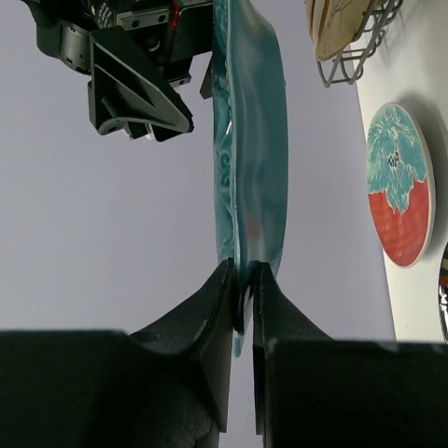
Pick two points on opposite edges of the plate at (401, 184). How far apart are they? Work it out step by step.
True size: about 20.7 cm
Edges: (394, 102), (407, 266)
Size in the image = sqrt((407 - 394)^2 + (266 - 102)^2) = 165 px
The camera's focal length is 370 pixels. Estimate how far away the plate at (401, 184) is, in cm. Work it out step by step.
Distance = focal length * true size / size in the image = 370 * 20.7 / 165 = 46.4 cm
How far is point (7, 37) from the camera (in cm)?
62.4
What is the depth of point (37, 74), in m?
0.624
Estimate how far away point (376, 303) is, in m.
0.639
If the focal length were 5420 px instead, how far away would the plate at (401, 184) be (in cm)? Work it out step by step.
Distance = focal length * true size / size in the image = 5420 * 20.7 / 165 = 680.0 cm
